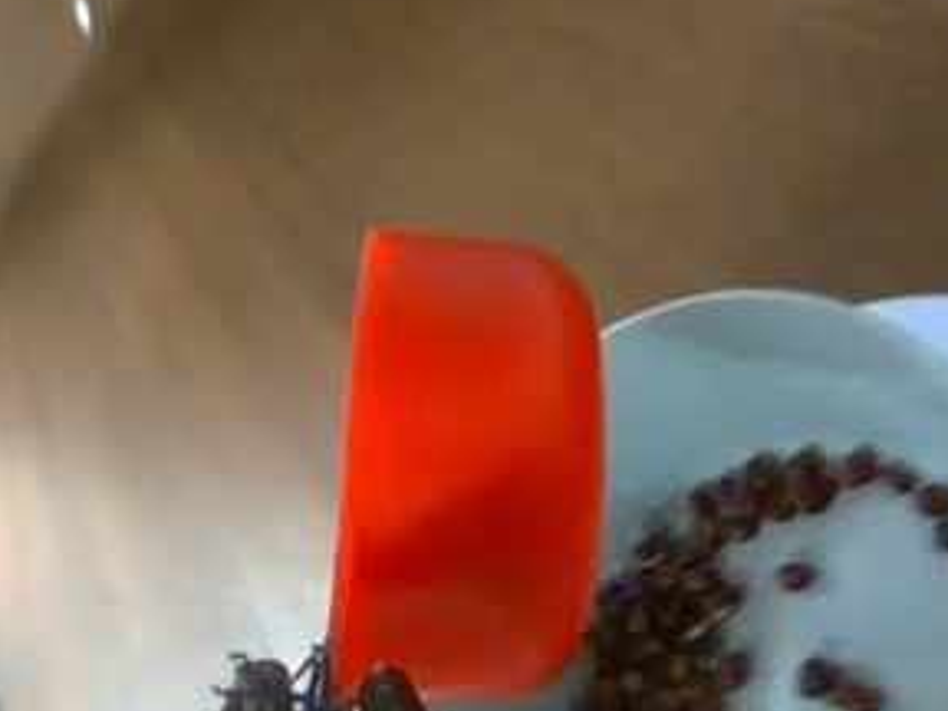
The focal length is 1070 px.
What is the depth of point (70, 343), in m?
0.681
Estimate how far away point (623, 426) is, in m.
0.219
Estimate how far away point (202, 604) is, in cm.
44.2
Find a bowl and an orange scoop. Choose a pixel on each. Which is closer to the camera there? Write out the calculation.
Bowl: pixel (742, 373), depth ≈ 20.5 cm
Orange scoop: pixel (472, 399), depth ≈ 11.0 cm
Comparison: 11.0 < 20.5
Answer: orange scoop
